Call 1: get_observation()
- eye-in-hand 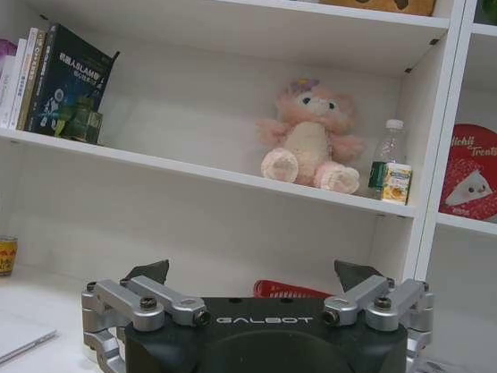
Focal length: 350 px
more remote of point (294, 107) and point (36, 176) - Point (36, 176)
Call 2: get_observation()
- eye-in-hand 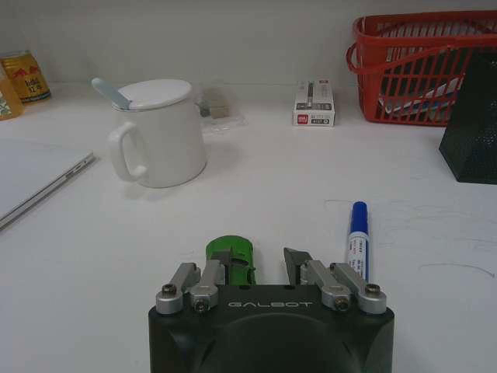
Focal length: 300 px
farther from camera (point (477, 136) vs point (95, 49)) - Point (95, 49)
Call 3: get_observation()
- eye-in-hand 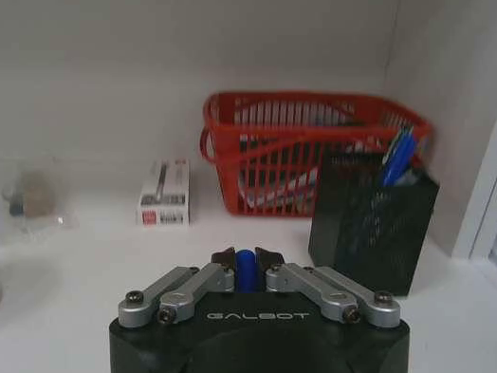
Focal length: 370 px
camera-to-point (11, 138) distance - 544 mm
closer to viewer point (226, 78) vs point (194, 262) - Point (194, 262)
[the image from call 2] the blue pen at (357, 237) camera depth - 242 mm
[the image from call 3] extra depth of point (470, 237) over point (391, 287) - 52 mm
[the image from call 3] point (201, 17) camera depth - 487 mm
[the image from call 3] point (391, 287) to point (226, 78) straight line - 350 mm
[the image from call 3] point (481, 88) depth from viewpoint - 340 mm
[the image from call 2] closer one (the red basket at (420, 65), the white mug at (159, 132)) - The white mug
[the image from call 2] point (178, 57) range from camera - 620 mm
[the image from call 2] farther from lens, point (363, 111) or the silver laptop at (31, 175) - Point (363, 111)
